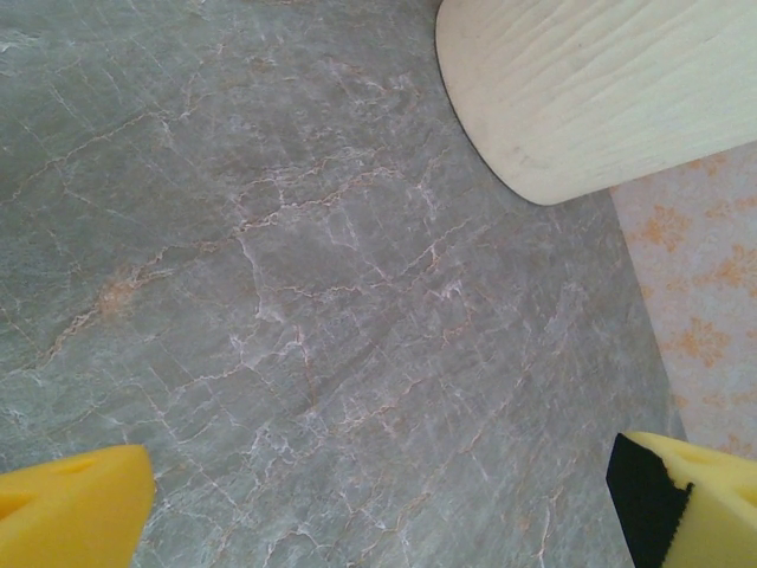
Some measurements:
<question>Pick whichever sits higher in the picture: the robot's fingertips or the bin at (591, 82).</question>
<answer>The bin at (591, 82).</answer>
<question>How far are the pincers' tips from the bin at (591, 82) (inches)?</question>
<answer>About 12 in.</answer>
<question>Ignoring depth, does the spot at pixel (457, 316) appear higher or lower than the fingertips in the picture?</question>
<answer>Higher.</answer>
